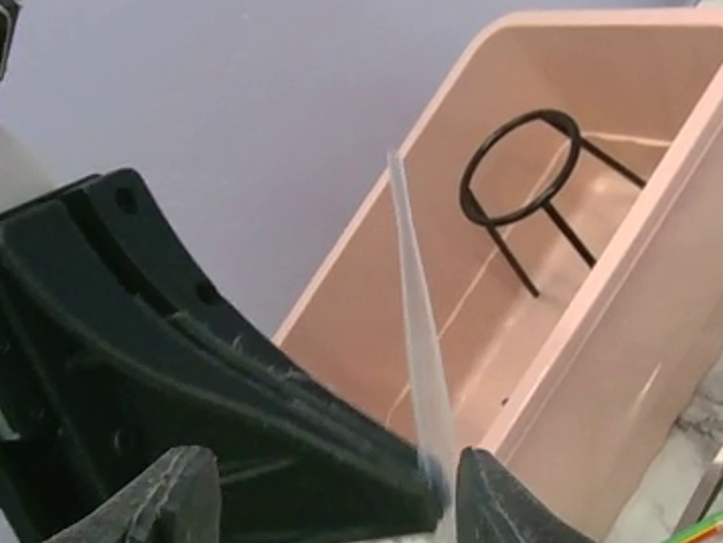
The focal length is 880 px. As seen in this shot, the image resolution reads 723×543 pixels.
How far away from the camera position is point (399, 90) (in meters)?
0.673

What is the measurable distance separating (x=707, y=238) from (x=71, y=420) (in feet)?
1.146

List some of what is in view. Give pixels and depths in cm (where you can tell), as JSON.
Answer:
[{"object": "black wire ring", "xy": [525, 169]}, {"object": "rod", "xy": [418, 331]}, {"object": "pink tub", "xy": [697, 250], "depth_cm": 44.9}]

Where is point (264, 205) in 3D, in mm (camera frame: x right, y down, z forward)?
(-71, -47, 657)

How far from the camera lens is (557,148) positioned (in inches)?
25.02

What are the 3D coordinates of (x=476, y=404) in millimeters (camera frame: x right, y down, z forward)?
(81, 94, 611)

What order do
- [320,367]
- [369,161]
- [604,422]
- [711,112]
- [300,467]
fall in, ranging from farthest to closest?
[369,161]
[320,367]
[604,422]
[711,112]
[300,467]

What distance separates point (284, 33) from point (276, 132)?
6.8 cm

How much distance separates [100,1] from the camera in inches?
22.16

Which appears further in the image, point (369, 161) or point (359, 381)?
point (369, 161)

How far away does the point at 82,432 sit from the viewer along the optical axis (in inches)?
8.29

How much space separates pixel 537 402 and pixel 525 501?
294 mm

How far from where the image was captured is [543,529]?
101mm

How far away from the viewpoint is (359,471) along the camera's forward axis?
201 millimetres

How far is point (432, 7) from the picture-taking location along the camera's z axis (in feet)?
2.169

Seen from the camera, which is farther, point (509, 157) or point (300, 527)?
point (509, 157)

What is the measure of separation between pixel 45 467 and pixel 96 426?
0.020m

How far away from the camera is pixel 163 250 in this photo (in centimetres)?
23.0
